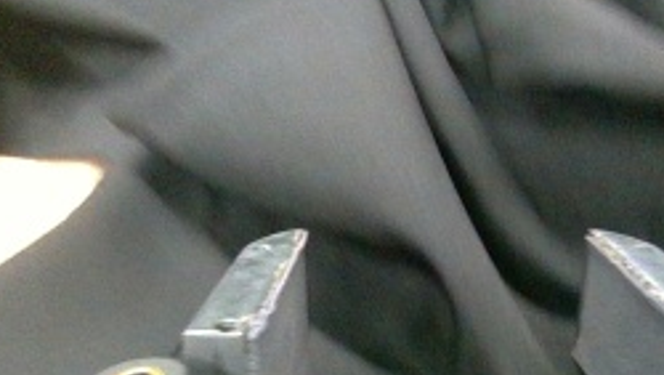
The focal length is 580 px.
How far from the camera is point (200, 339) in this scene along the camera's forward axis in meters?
0.073

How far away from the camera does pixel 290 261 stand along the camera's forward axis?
9.3cm

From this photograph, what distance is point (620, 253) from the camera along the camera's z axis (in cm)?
8.9

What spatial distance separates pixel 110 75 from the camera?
235 millimetres

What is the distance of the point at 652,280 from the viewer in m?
0.080

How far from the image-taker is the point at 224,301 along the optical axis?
8.1 cm

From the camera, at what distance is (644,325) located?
3.05 inches

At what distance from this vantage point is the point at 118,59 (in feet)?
0.771

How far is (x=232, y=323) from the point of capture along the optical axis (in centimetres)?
7.6
